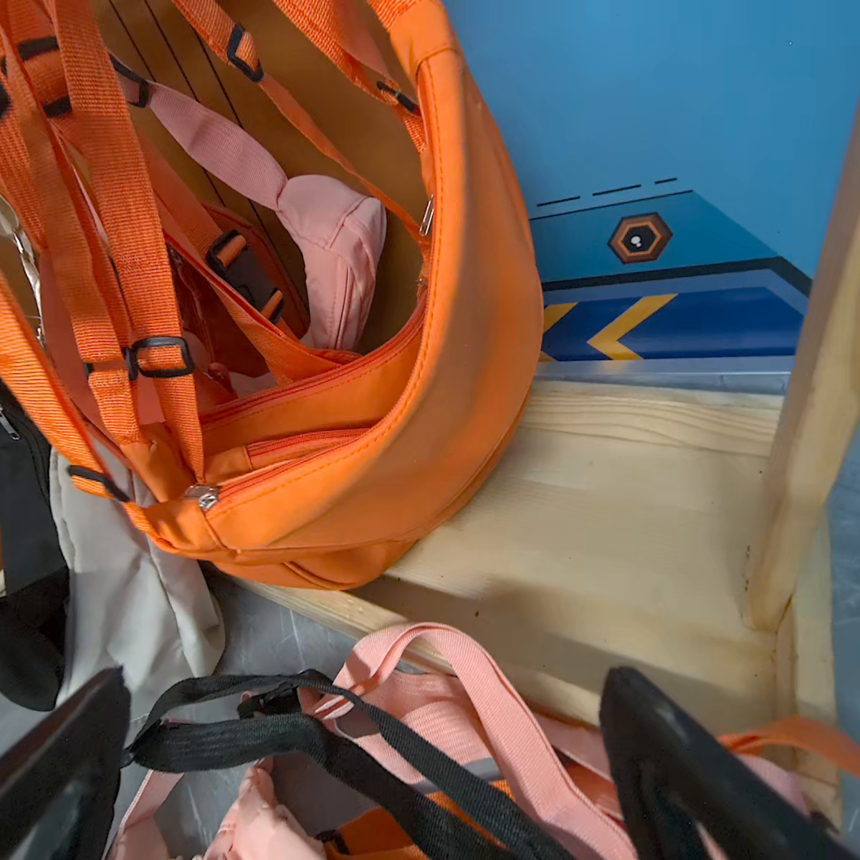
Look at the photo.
<question>Which side of the black strap at 176,747, left or right from the camera's view, is nearer to the orange strap at 798,732 for a hand to reach in?
A. left
B. right</question>
<answer>B</answer>
<question>Interpolating halfway from the orange strap at 798,732 toward the black strap at 176,747, is the new point to the right or left of where you started?
A. right
B. left</question>
<answer>B</answer>
